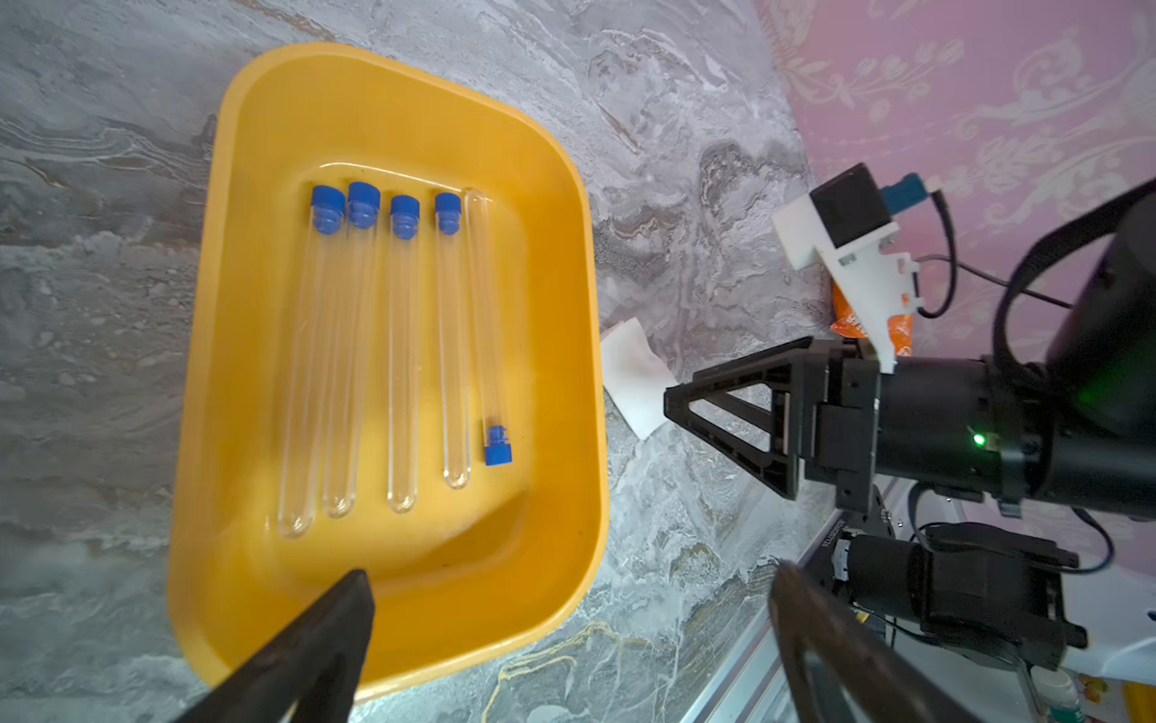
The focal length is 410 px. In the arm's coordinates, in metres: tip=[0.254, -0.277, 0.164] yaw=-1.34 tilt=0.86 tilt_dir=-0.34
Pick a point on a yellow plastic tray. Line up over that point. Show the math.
Yellow plastic tray: at (483, 566)
Where the gripper would land: (428, 513)
Offset right in the image ≈ 0.030 m
Offset up in the image ≈ -0.028 m
Image right, in the arm's axes = (cos(yaw), sin(yaw)) = (cos(-1.34), sin(-1.34)) = (0.229, -0.973)
Image up, in the arm's axes = (-sin(yaw), cos(yaw)) = (0.973, 0.229)
Move = offset right × image right + offset up × image up = 0.030 × (0.229, -0.973) + (-0.028) × (0.973, 0.229) = (-0.020, -0.036) m
Target = tip + move = (0.254, -0.277) + (-0.020, -0.036) = (0.234, -0.313) m
Distance to move = √((-0.020)² + (-0.036)²) = 0.041 m
Lined up before the move (within 0.02 m)? 0.041 ≥ 0.02, so no
